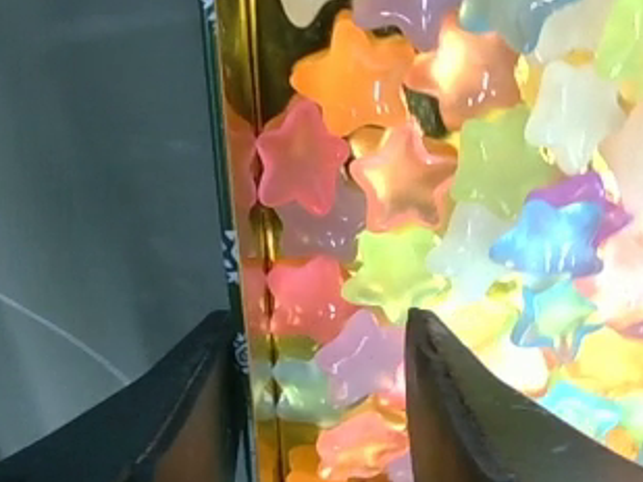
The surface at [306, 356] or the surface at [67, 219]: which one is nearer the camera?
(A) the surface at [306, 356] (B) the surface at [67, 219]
A
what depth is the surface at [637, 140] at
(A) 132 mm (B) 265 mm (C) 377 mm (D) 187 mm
A
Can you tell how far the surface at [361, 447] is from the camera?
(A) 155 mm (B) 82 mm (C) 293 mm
A
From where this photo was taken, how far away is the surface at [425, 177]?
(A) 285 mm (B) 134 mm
B
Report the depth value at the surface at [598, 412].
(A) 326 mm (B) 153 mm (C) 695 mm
B
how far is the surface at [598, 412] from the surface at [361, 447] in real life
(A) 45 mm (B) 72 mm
A
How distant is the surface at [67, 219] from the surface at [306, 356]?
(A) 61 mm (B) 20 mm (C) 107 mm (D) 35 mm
A
